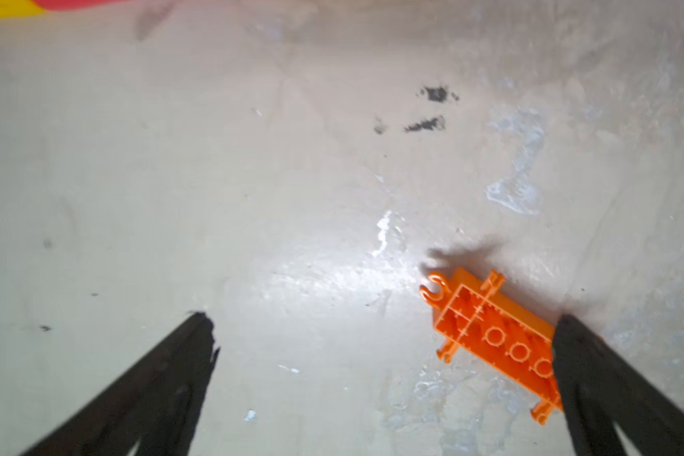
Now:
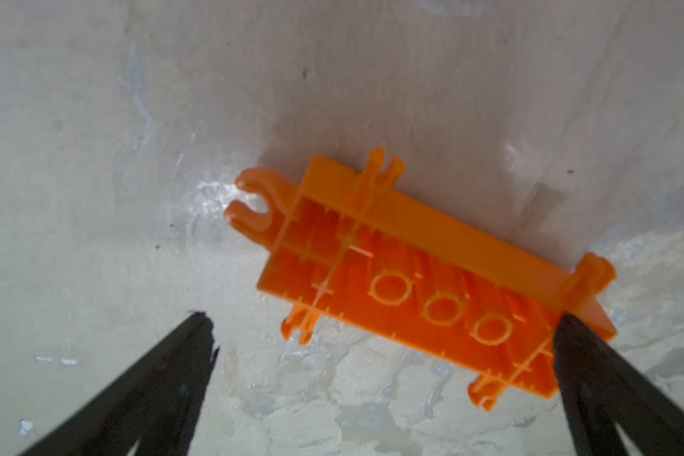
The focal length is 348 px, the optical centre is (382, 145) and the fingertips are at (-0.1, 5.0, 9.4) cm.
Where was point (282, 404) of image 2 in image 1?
[408, 421]
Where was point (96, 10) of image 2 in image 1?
[376, 197]
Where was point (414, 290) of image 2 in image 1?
[506, 339]
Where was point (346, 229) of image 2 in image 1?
[478, 303]
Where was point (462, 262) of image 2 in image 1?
[530, 327]
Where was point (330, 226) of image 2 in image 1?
[471, 301]
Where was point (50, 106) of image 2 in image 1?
[343, 232]
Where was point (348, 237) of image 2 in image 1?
[478, 307]
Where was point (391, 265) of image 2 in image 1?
[496, 324]
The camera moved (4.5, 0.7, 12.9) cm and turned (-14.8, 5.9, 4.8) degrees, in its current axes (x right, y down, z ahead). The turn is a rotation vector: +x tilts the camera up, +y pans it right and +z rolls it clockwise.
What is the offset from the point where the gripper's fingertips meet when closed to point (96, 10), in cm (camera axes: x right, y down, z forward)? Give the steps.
Match in image 1: (376, 197)
Lens distortion: small
Without the rotation = (376, 197) rotated by (14.8, -5.9, -4.8) degrees = (341, 108)
Shift in x = 341 - 96 = 245 px
Pixels from centre = 341 - 382 = -41 px
Depth = (focal length · move right - pixels from centre · move ahead) / shift = (348 · 4.5 - (-41) · 12.9) / 245 = (1566 - (-528.9)) / 245 = 2094.9 / 245 = 8.6 cm
Right of the camera ≈ -7.1 cm
Down from the camera ≈ -3.1 cm
From the fingertips = (right, down, depth) - fingertips = (-7.1, -3.1, 8.6) - (-0.1, 5.0, 9.4) = (-7.0, -8.1, -0.8) cm
If I closed now, would that point be between the fingertips? no
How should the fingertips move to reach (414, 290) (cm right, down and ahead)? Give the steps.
Match in image 1: (506, 339)
Lens distortion: small, but non-square pixels can throw off triangulation
Depth by eye ≈ 9.7 cm
Right of the camera ≈ 0.9 cm
Down from the camera ≈ 3.8 cm
From the fingertips = (right, down, depth) - fingertips = (0.9, 3.8, 9.7) - (-0.1, 5.0, 9.4) = (1.0, -1.2, 0.3) cm
If I closed now, would that point be between the fingertips? maybe
